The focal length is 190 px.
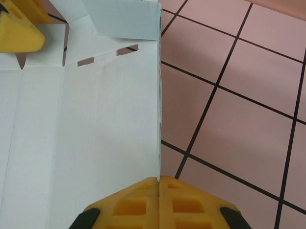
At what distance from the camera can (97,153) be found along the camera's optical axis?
0.465ft

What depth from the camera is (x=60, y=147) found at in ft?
0.513

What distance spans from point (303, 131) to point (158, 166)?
199mm

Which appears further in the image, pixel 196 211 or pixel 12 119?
pixel 12 119

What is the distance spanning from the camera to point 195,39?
0.280 metres

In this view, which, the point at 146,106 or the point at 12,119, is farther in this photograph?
the point at 12,119

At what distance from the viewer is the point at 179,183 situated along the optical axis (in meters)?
0.080

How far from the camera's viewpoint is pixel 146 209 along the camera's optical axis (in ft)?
0.208

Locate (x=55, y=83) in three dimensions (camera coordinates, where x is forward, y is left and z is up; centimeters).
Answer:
(17.3, 8.7, 2.8)

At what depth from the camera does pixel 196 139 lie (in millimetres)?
209

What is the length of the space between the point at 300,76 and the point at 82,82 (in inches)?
10.94

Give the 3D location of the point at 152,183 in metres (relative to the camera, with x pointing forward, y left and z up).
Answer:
(0.082, 0.000, -0.030)

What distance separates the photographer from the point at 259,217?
177 mm

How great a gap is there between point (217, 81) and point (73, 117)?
17.9 centimetres

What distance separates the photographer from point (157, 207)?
0.064 m

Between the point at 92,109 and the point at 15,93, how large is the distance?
3.23 inches
